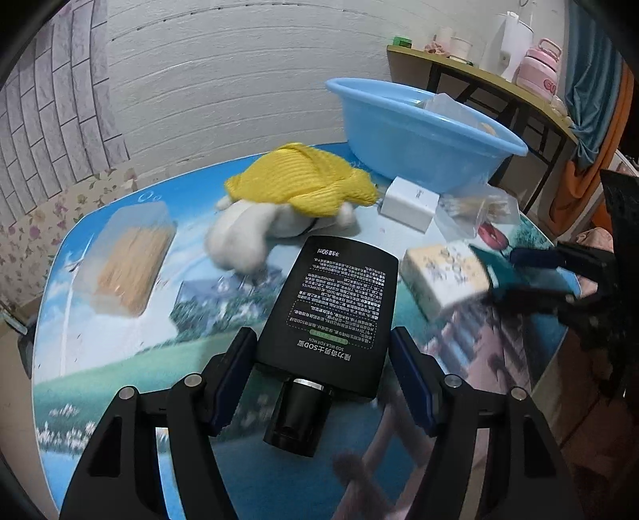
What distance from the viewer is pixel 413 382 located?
80 millimetres

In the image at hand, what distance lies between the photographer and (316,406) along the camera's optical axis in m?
0.090

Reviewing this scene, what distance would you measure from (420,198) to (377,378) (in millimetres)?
152

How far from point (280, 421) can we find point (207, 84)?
76.3 cm

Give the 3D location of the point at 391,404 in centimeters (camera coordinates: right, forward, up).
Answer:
(3.7, 11.0, -7.1)

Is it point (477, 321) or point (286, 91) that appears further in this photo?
point (286, 91)

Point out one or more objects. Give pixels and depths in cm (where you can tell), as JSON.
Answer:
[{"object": "kettle", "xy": [515, 40]}, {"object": "flat black tube", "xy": [336, 308], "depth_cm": 11.9}, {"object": "yellow knit cover", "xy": [304, 188], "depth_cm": 13.3}]

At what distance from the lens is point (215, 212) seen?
20.1 centimetres

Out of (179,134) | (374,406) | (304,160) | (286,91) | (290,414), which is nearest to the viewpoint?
(290,414)

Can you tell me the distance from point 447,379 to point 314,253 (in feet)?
0.321

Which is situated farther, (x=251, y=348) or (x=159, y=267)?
(x=159, y=267)

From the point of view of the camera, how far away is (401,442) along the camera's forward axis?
96mm

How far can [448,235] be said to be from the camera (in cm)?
20.1

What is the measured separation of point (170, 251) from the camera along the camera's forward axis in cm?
16.9

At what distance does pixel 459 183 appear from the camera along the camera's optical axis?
20.8 centimetres

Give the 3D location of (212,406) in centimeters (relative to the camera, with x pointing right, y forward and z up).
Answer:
(-3.5, 6.5, -4.5)

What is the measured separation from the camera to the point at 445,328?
0.459ft

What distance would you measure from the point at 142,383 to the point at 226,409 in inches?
3.12
